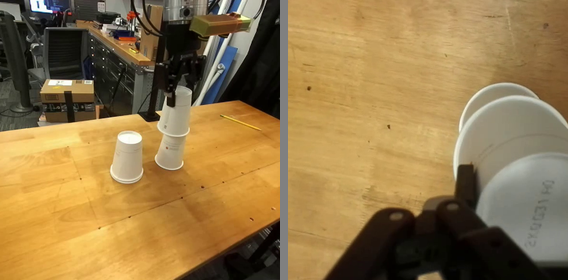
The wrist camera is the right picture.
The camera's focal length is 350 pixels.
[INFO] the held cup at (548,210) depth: 0.141 meters.
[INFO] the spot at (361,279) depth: 0.090 meters.
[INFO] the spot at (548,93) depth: 0.336 meters.
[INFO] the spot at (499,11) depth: 0.331 meters.
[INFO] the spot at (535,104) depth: 0.200 meters.
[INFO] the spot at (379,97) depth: 0.374 meters.
